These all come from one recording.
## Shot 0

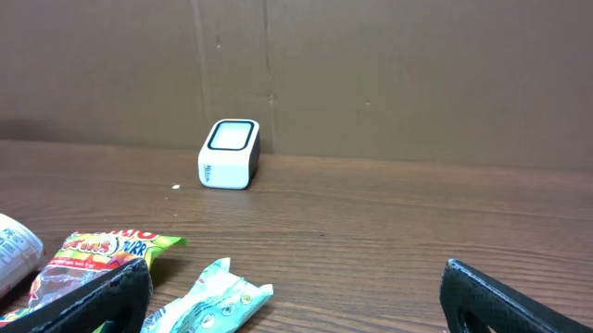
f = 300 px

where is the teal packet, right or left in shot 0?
left

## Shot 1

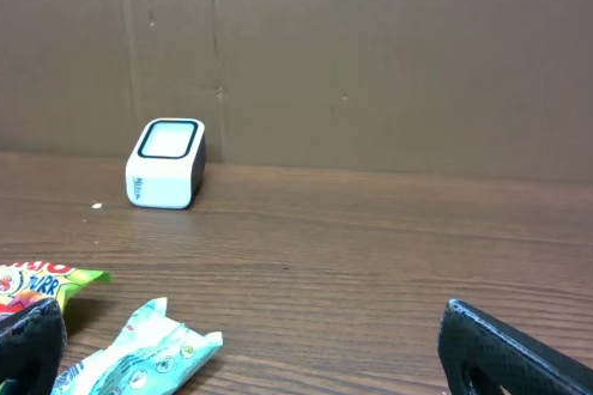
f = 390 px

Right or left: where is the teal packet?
left

